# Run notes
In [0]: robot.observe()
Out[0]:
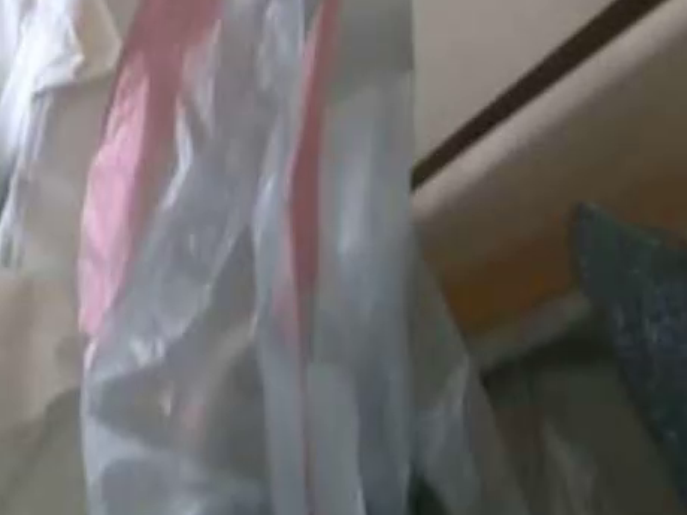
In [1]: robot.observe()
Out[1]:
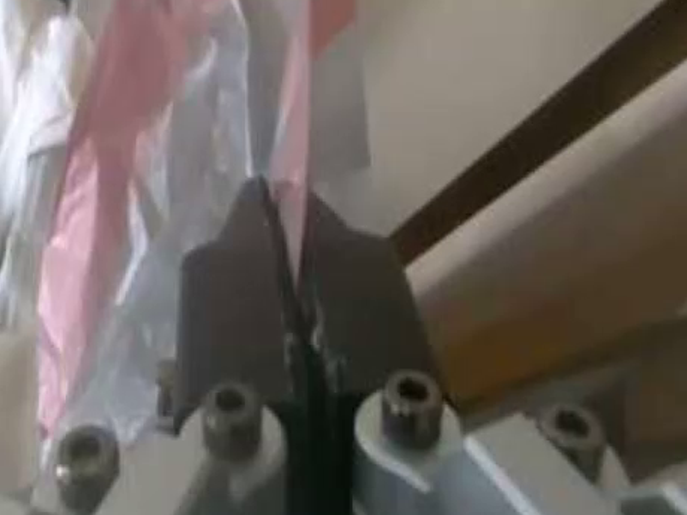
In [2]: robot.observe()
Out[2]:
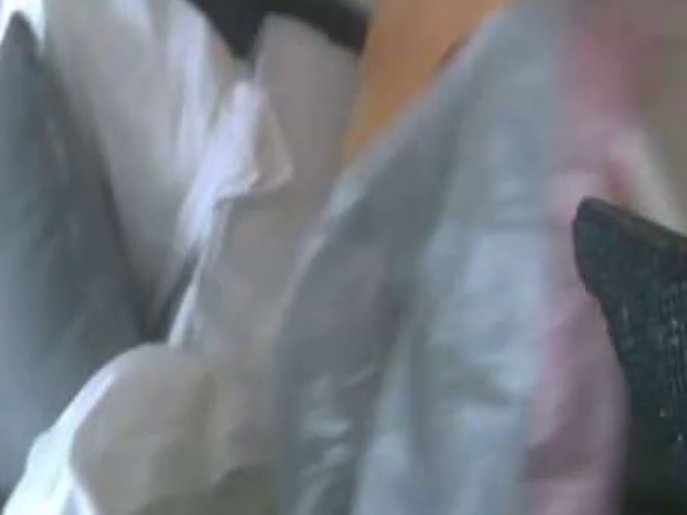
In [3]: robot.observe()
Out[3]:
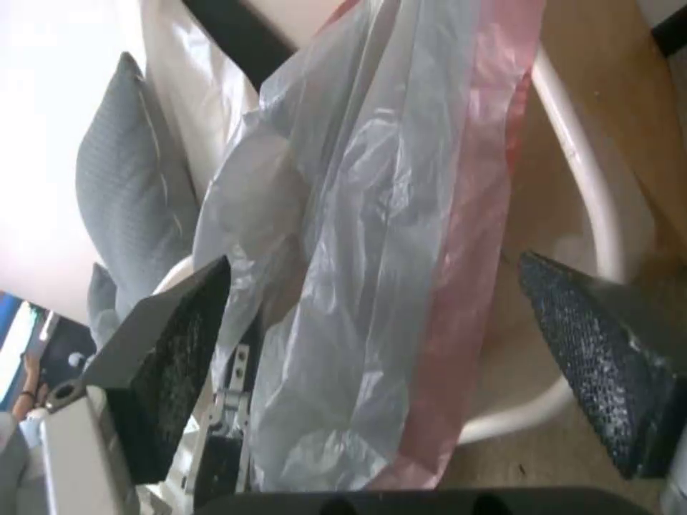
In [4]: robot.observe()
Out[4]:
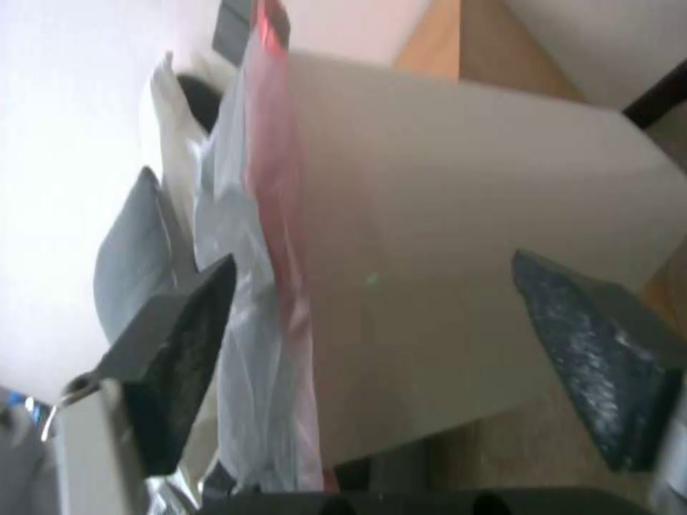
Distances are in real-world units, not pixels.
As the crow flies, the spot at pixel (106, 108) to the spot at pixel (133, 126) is 69 millimeters.
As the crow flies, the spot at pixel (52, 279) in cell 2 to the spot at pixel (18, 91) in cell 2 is 163 millimeters.
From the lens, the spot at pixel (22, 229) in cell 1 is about 573 millimeters away.
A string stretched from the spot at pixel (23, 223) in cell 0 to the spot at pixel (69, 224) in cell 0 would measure 37 millimeters.
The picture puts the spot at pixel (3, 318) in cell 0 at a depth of 422 millimeters.
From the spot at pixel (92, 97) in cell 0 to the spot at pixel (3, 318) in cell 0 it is 229 millimeters.
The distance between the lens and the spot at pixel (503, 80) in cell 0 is 480 millimeters.
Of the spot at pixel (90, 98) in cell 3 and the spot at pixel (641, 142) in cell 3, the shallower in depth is the spot at pixel (641, 142) in cell 3.
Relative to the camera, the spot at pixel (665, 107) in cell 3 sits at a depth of 532 millimeters.
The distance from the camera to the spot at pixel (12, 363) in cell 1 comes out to 444 millimeters.
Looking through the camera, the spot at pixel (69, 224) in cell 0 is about 567 millimeters away.
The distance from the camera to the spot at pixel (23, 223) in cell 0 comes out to 554 millimeters.
